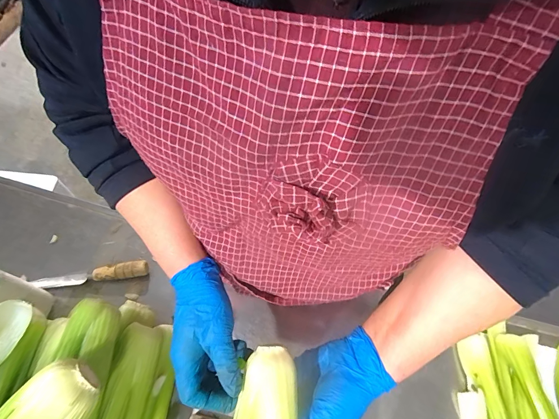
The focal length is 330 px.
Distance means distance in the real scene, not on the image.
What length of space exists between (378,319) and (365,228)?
0.175 m

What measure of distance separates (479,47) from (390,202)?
0.296 feet

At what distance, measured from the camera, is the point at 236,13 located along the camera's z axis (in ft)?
0.491

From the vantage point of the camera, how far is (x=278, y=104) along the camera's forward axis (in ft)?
0.534

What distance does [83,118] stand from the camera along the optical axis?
309mm

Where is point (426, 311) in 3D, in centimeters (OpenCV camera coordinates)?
(14.1, 9.9, 32.2)

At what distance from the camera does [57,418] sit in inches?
11.73

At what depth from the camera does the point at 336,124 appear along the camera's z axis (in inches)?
6.89

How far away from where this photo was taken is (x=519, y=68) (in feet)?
0.475

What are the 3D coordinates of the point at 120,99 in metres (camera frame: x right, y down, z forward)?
(-0.108, -0.075, 0.218)

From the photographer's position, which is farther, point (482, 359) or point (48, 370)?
point (482, 359)

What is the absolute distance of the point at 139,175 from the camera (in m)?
0.338

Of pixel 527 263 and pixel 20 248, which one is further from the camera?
pixel 20 248

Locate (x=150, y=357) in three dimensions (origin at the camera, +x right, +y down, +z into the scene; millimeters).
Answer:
(-174, 199, 434)

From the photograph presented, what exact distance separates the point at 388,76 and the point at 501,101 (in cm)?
5.3

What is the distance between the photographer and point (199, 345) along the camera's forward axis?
1.042ft

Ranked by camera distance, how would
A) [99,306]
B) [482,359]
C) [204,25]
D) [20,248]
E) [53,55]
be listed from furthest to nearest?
[20,248] → [482,359] → [99,306] → [53,55] → [204,25]

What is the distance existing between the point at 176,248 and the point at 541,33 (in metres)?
0.316

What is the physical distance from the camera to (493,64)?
0.147 metres

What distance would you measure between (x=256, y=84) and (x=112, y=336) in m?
0.362

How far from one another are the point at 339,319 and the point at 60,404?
1.250ft

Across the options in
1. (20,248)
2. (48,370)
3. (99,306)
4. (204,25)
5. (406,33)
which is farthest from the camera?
(20,248)

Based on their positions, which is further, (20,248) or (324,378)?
(20,248)
